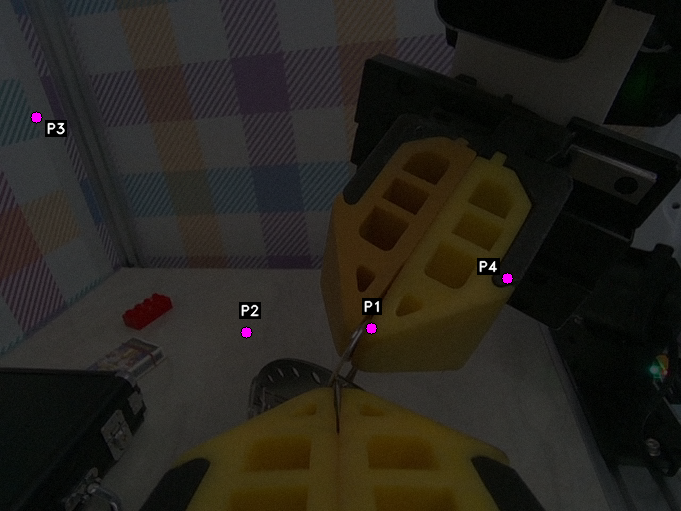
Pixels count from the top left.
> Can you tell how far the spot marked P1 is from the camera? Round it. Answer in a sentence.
The camera is separated from the spot marked P1 by 9 centimetres.
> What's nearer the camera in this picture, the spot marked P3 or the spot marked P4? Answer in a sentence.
Between the spot marked P4 and the spot marked P3, the nearer to the camera turns out to be the spot marked P4.
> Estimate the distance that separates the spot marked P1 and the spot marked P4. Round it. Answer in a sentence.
Going straight from the spot marked P1 to the spot marked P4 covers 3 centimetres.
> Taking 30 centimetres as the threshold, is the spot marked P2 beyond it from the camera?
yes
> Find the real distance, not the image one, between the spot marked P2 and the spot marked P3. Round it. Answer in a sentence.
The 3D distance between the spot marked P2 and the spot marked P3 comes to 50 centimetres.
